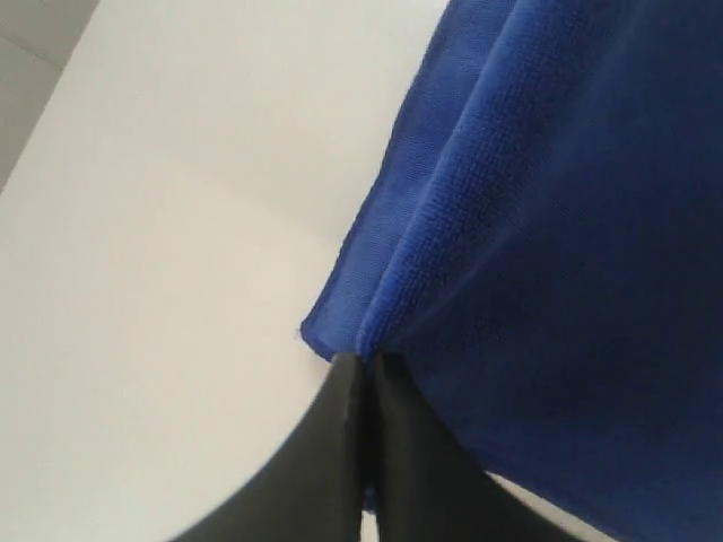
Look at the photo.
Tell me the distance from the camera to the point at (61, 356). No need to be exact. 34 centimetres.
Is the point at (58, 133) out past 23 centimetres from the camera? Yes.
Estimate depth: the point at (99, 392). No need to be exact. 32 centimetres.
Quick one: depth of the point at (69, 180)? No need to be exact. 38 centimetres.
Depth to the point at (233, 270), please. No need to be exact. 30 centimetres.
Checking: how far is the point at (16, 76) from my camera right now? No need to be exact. 69 centimetres.
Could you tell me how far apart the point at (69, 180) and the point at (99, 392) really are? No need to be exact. 15 centimetres.
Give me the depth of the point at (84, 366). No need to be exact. 33 centimetres.
